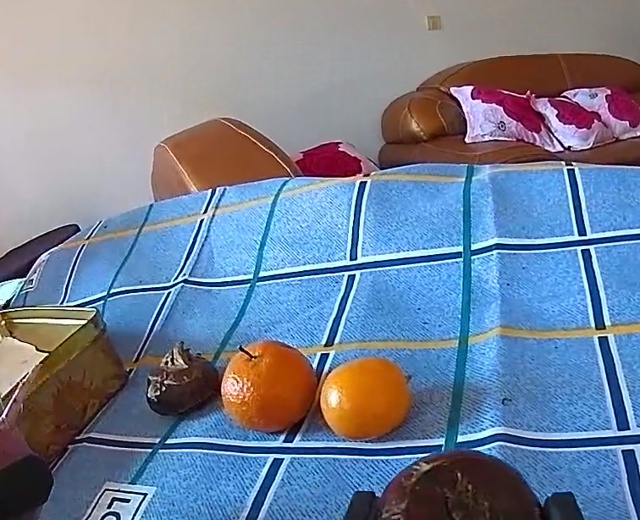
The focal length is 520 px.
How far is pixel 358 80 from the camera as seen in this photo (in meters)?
2.674

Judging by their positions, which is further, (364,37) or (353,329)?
(364,37)

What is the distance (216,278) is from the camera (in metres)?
0.401

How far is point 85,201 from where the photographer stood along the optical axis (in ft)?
7.944

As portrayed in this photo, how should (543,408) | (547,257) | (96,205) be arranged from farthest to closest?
(96,205)
(547,257)
(543,408)

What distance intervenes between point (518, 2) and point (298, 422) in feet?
10.643

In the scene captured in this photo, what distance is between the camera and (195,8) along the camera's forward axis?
7.607ft

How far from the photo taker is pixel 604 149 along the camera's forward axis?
219.3cm

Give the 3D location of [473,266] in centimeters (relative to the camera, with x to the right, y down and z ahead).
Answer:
(9.6, 0.3, 31.7)

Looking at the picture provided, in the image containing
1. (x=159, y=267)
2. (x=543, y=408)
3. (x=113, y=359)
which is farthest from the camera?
(x=159, y=267)

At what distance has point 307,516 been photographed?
188mm

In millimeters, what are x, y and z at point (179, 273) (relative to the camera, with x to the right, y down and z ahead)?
(-117, 7, 422)

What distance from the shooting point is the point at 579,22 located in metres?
2.905

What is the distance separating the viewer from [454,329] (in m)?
0.281

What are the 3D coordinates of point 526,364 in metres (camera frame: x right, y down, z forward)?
(0.099, 0.049, 0.233)

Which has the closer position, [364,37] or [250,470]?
[250,470]

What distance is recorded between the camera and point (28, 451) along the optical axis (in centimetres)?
16.6

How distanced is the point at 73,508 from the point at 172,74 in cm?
248.0

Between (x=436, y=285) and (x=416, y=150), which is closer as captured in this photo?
(x=436, y=285)

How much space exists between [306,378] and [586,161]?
224.6 cm

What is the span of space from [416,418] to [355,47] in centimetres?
267.5

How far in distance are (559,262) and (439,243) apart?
79 mm

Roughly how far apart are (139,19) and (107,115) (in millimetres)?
479
